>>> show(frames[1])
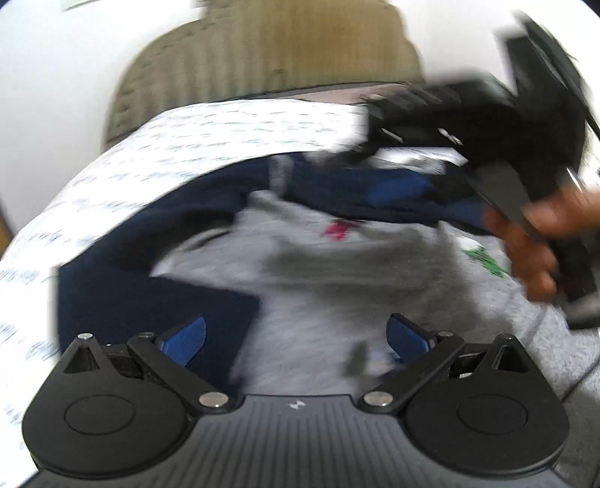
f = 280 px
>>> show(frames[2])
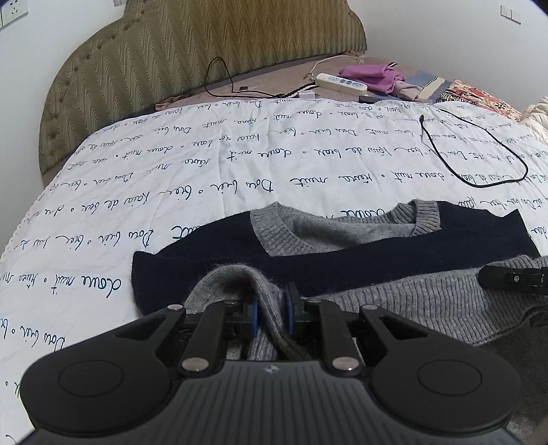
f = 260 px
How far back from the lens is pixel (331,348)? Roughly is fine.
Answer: 65 millimeters
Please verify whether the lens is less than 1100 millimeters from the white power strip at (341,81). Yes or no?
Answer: Yes
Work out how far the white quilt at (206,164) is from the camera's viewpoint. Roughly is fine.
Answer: 340 millimeters
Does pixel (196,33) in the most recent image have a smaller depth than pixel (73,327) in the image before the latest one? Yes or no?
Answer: No
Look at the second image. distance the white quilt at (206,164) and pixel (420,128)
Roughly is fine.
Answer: 405 millimeters
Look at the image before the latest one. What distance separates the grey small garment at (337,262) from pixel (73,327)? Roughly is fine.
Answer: 210 millimeters
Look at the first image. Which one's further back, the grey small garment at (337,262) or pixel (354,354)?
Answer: The grey small garment at (337,262)
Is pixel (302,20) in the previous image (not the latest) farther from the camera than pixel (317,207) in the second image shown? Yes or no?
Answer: Yes
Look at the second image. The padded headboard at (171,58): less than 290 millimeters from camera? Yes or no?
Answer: No
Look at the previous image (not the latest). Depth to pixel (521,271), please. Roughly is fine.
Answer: 128 millimeters
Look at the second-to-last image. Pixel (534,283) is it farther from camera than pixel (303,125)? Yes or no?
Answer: No
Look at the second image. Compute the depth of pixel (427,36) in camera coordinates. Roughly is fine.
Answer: 1185 millimeters
